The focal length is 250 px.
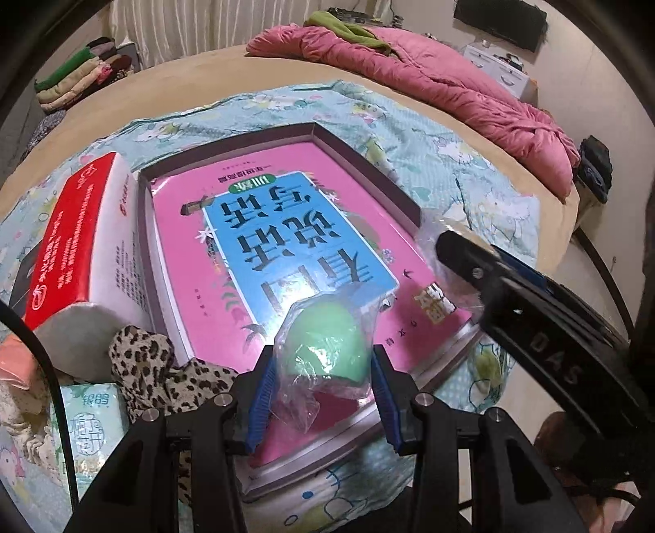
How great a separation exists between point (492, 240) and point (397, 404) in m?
0.257

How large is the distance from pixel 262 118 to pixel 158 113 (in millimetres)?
264

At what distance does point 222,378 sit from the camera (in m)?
0.108

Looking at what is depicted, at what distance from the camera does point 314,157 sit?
10.81 inches

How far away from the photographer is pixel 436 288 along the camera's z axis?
203 mm

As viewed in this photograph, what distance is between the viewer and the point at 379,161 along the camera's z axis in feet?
0.866

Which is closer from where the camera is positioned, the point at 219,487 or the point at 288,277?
the point at 219,487

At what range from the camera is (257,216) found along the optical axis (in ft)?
0.703

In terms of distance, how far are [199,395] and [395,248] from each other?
191 mm

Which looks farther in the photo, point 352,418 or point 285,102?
point 285,102

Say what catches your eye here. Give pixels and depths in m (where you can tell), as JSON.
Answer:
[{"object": "dark shallow box", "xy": [369, 164], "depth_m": 0.237}, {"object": "small teal tissue pack", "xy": [90, 418]}, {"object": "pink book", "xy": [287, 230], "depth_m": 0.210}, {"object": "leopard-print cloth", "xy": [143, 361], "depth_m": 0.091}]

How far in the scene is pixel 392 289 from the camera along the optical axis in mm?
196

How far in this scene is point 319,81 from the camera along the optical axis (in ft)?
1.601

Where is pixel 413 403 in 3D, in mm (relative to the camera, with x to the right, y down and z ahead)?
(29, 38, 72)

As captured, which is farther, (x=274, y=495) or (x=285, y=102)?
(x=285, y=102)

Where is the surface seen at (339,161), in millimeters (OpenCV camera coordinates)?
(17, -148, 270)

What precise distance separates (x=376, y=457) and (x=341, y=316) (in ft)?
0.325

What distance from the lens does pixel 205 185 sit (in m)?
0.226
